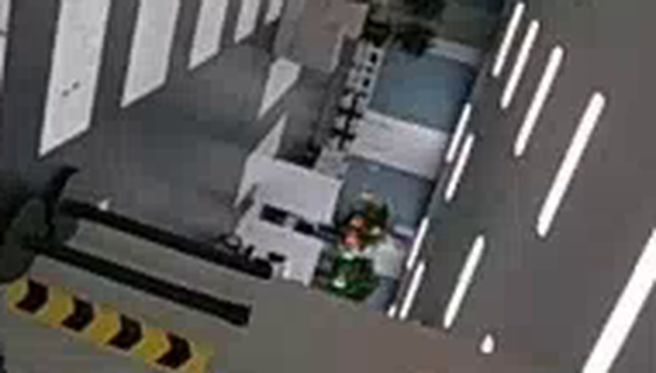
How far does the camera sit from the point at column 388, row 50, in cm? Roughly 1527 cm.
What's the distance to the point at column 39, row 32 from the camera position, in cm? About 230 cm.
I need to know which of the point at column 84, row 350 and the point at column 412, row 67 is farther from the camera. The farther one is the point at column 412, row 67.
More than 270 cm between the camera and the point at column 564, row 174? Answer yes or no. Yes
